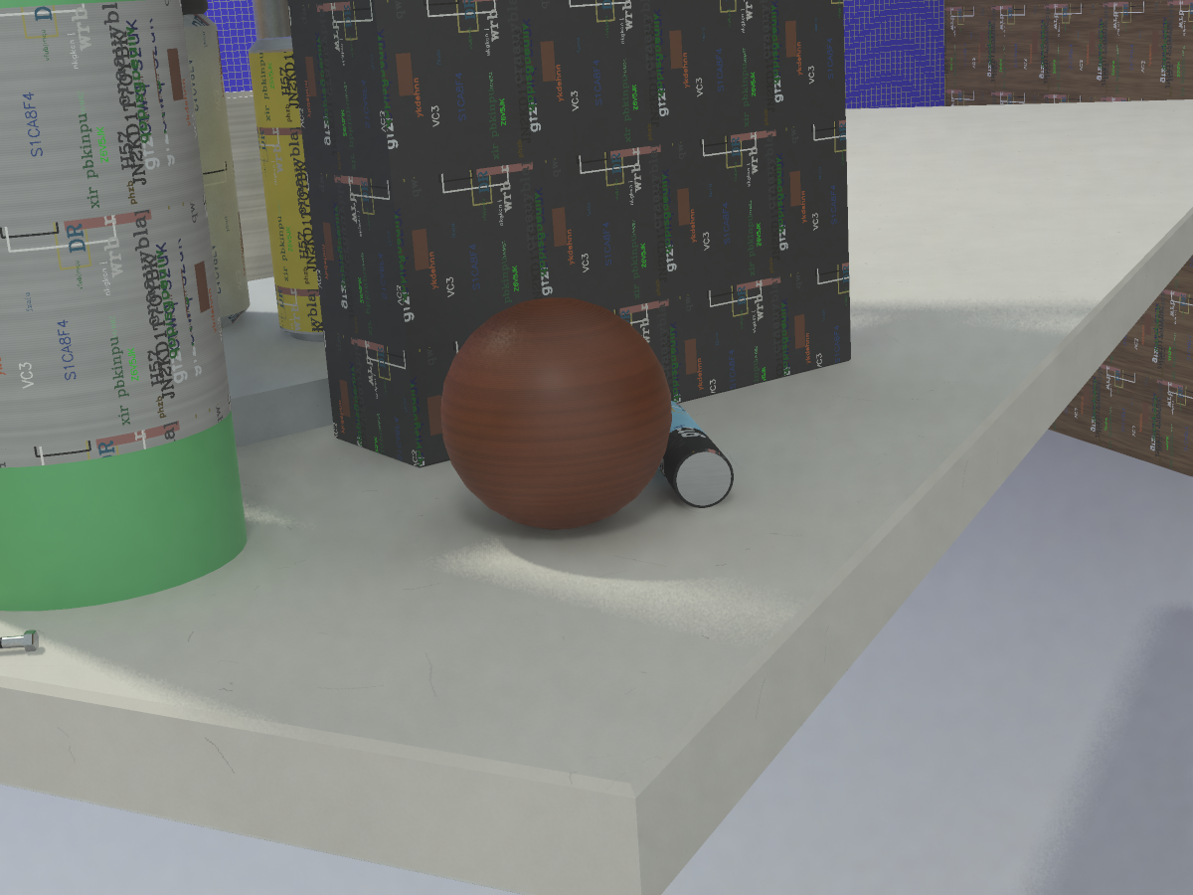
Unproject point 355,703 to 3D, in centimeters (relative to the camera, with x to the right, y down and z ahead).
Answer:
(-5.4, 5.7, 37.0)

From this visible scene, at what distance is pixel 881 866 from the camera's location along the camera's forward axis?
1945 mm

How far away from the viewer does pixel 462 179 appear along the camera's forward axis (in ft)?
1.79

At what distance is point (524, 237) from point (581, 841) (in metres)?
0.28

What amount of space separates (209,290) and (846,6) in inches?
136.66

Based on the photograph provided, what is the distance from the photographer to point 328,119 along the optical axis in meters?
0.55

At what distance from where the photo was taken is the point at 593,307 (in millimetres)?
467

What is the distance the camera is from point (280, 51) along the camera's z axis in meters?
0.65

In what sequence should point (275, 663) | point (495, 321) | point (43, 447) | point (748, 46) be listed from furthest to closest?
point (748, 46), point (495, 321), point (43, 447), point (275, 663)

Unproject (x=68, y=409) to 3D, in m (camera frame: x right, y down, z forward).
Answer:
(-0.137, -0.010, 0.429)

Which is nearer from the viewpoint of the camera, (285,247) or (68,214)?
(68,214)

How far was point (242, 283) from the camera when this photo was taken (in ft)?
2.40

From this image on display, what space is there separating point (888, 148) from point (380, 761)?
1211 mm

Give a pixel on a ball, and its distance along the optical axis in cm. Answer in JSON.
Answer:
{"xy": [556, 413], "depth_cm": 44.5}

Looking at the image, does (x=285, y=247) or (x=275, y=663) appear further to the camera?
(x=285, y=247)

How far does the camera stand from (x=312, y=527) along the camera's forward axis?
49.9 cm

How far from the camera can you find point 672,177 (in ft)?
1.96
